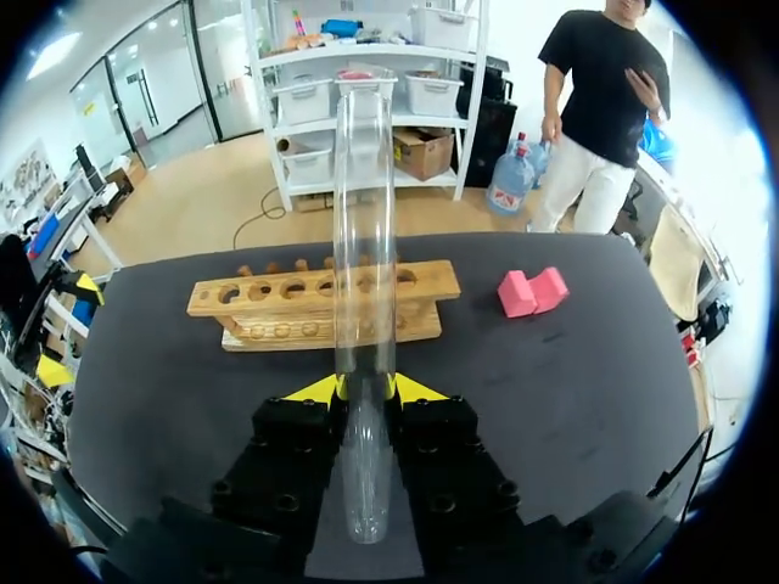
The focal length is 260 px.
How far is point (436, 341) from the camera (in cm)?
26.5
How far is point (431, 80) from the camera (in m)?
0.98
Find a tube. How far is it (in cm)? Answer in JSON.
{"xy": [363, 230], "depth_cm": 9.3}
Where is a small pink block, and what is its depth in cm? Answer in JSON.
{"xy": [515, 291], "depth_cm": 26.0}
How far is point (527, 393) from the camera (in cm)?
22.4
